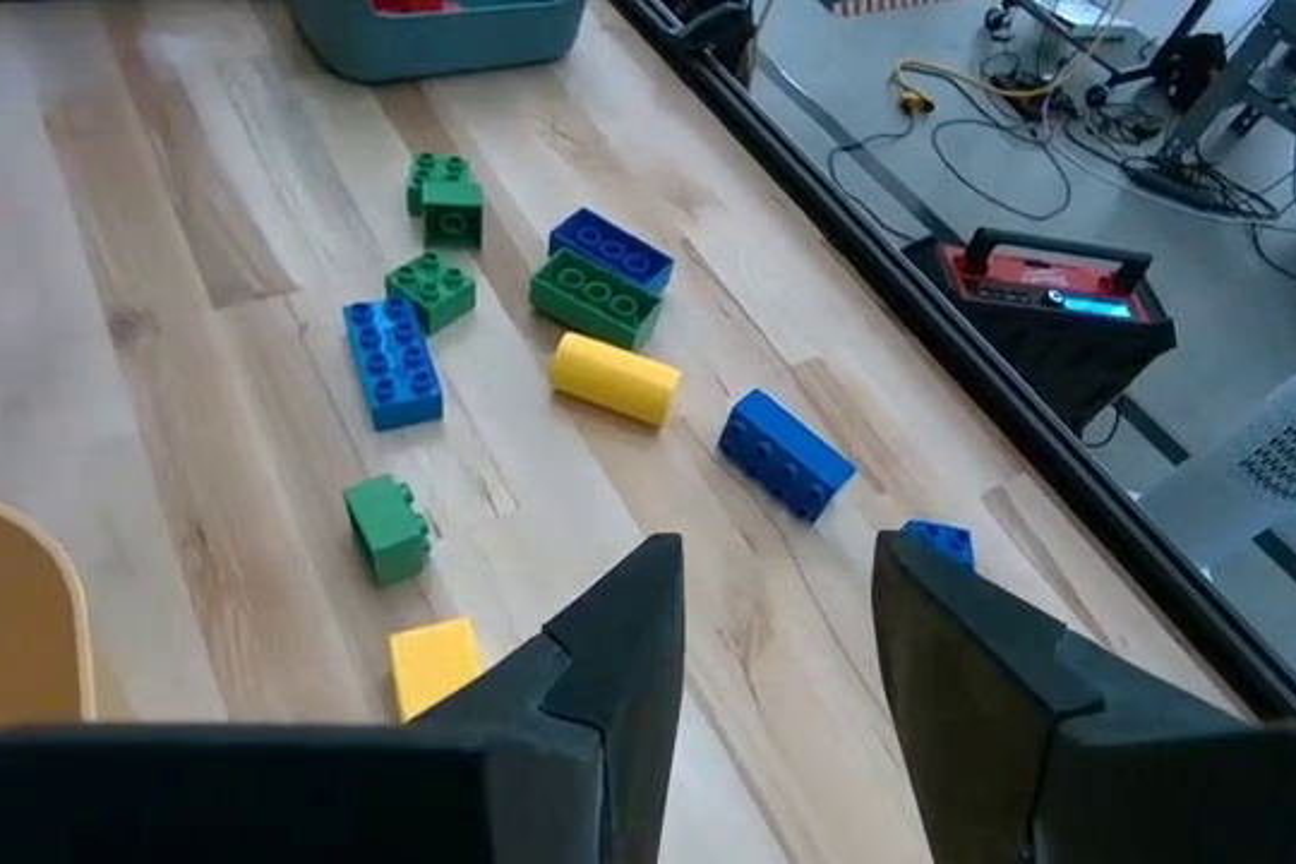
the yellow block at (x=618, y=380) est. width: 2.9 cm
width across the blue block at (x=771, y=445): 3.6 cm
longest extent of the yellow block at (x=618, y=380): 6.0 cm
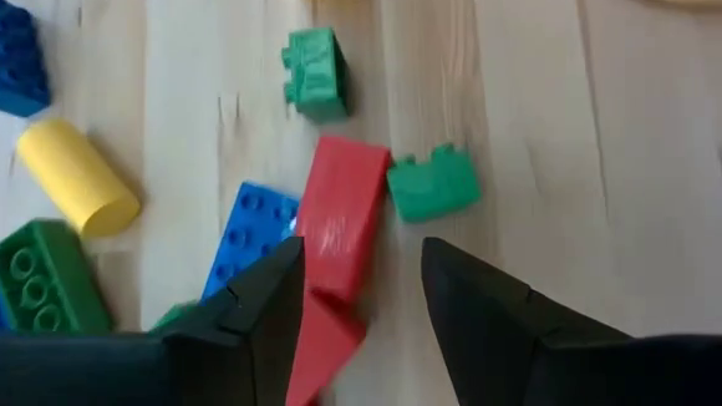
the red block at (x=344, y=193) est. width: 3.2 cm
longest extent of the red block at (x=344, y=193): 6.1 cm
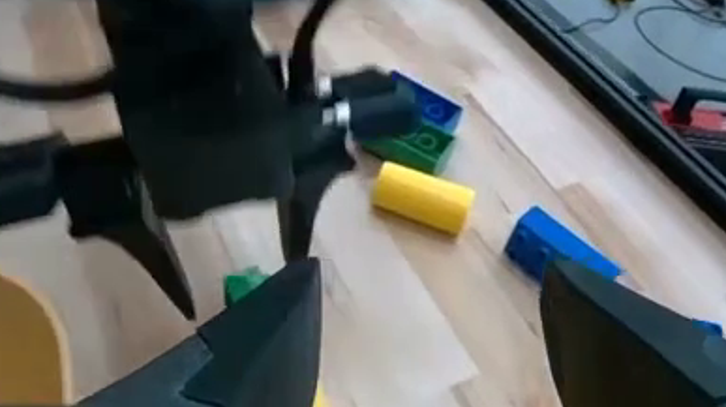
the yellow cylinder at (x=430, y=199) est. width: 3.0 cm
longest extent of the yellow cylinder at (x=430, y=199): 6.1 cm
